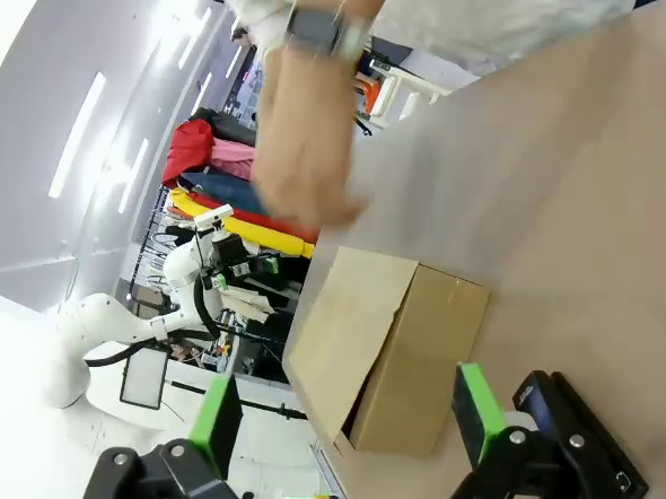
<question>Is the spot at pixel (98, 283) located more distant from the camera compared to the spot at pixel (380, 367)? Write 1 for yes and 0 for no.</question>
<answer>1</answer>
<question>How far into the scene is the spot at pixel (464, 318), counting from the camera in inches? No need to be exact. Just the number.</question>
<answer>14</answer>
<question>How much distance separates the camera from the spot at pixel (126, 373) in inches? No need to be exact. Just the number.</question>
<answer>42</answer>
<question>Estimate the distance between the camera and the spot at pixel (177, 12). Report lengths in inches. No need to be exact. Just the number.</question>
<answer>154</answer>
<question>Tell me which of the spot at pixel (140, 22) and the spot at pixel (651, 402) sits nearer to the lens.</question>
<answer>spot at pixel (651, 402)</answer>
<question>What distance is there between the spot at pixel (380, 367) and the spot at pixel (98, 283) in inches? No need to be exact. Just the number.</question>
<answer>212</answer>
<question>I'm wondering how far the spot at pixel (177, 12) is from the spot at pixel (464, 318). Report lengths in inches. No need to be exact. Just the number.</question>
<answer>192</answer>
